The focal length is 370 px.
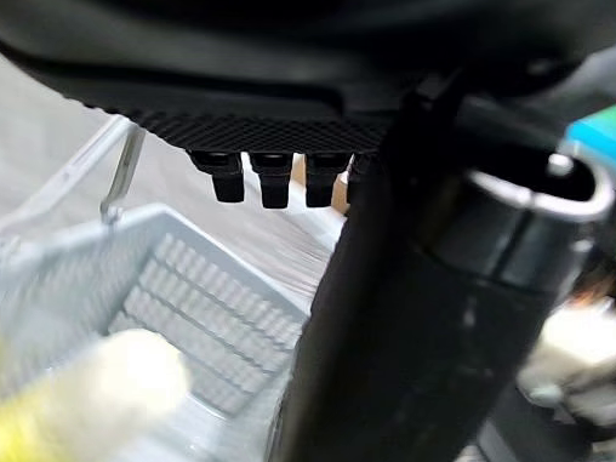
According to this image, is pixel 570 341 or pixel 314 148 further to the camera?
pixel 570 341

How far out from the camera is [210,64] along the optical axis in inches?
2.21

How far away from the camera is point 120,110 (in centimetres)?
7.2

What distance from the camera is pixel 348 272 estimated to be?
0.069m

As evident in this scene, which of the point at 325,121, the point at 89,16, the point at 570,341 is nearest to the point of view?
the point at 89,16

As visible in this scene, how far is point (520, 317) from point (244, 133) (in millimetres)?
65

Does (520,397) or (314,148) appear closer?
(314,148)

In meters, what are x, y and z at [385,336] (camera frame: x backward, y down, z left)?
(-0.064, 0.019, -0.014)

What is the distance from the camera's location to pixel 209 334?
389 millimetres

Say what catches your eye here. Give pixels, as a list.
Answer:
- vegetable (75, 428)

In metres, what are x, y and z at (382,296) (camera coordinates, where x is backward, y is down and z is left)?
(-0.062, 0.011, -0.013)

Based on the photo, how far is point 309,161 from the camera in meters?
0.129

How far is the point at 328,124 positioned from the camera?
7.5 centimetres

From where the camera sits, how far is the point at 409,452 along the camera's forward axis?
0.236 feet

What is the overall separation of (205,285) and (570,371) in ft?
1.004

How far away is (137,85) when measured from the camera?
6.1cm

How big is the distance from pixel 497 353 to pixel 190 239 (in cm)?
33.5

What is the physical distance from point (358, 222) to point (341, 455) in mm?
50
